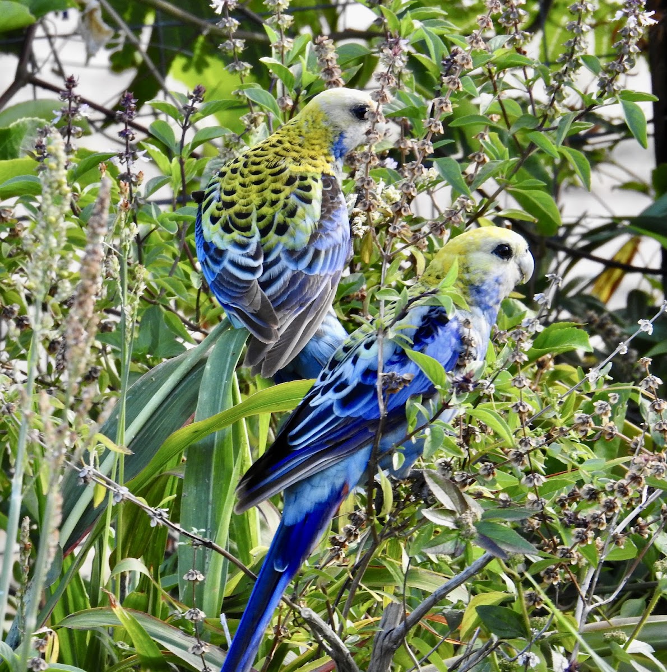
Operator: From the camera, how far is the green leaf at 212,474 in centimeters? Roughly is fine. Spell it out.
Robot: seventy-six centimetres
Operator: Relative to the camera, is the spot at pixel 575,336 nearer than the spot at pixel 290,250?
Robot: yes
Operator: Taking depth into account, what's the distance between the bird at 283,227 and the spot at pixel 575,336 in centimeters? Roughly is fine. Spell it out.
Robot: twenty-five centimetres
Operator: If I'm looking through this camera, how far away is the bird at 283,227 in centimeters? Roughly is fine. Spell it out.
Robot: ninety-three centimetres
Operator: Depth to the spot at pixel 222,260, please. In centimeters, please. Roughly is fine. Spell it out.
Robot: ninety-one centimetres
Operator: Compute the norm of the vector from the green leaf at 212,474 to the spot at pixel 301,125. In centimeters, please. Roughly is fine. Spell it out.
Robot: thirty centimetres
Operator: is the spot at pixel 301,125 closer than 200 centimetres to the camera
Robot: yes
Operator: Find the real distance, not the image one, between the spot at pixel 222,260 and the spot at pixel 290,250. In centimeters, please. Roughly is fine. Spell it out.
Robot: four centimetres
